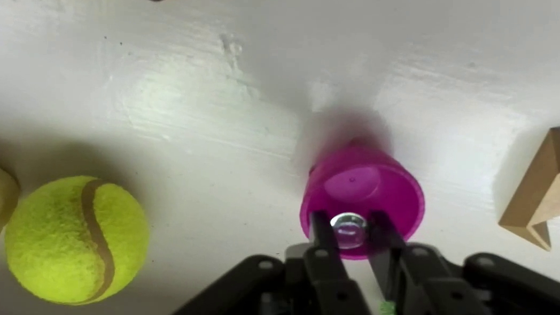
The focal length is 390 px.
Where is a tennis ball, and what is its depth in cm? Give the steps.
Position in the image: (78, 240)
Edge pixels: (69, 177), (84, 305)
Apparent size = √((84 − 69)² + (305 − 177)²) = 129 px
True size ≈ 6.2 cm
Distance from the camera = focal length × true size ÷ apparent size = 390 × 6.2 ÷ 129 = 18.7 cm
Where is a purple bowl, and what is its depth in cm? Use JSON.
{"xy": [398, 195], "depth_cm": 19.8}
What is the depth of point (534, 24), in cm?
17.0
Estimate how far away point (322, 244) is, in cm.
13.5
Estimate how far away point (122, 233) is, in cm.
18.7
